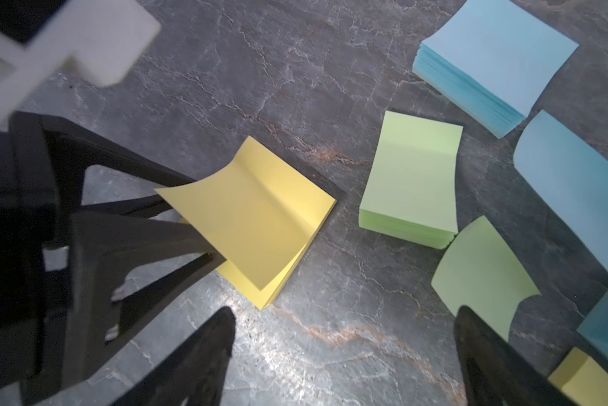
Question: What is the separation between the fingertips and the blue page at (x=588, y=193)?
a) 0.371 m b) 0.814 m c) 0.169 m d) 0.077 m
Answer: c)

Question: What is the separation between the fingertips and the thin green page at (x=482, y=278)?
a) 0.074 m b) 0.106 m
Answer: b)

